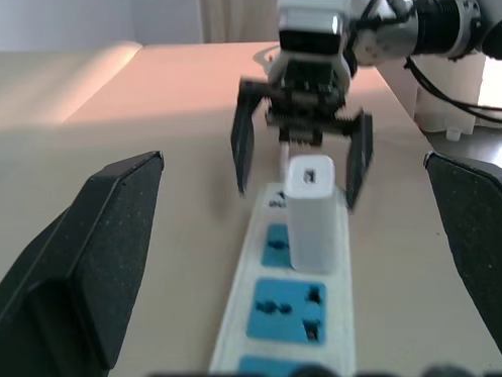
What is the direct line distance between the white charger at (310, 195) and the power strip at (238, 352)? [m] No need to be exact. 0.08 m
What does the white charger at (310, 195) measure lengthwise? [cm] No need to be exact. 6 cm
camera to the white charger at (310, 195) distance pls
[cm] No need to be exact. 19 cm
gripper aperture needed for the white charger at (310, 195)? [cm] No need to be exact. 2 cm
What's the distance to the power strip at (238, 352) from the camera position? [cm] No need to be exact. 17 cm
